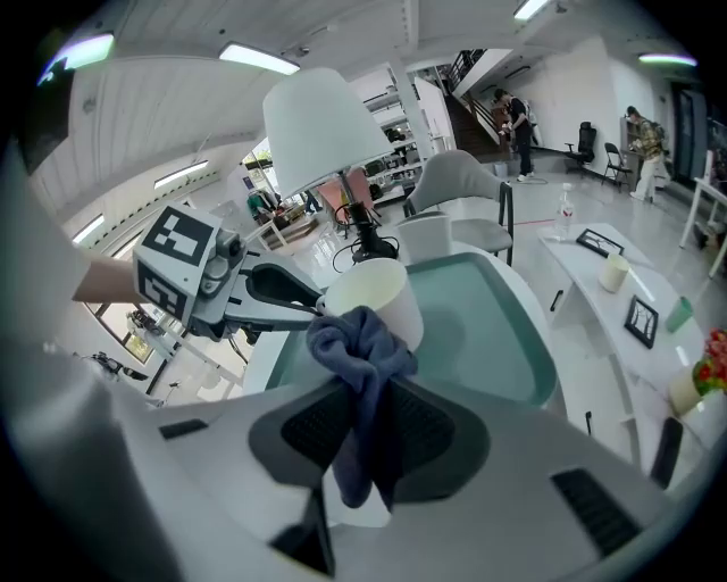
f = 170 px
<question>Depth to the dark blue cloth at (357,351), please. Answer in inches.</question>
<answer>approx. 4.2 in</answer>
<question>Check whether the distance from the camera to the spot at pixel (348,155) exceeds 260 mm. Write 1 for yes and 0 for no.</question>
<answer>0</answer>
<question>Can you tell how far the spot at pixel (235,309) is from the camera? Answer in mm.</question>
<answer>approx. 139 mm</answer>
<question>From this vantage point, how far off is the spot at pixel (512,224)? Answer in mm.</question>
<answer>approx. 596 mm</answer>
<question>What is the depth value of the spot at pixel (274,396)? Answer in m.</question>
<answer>approx. 0.067 m</answer>
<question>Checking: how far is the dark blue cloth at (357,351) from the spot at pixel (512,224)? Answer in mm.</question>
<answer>approx. 872 mm</answer>
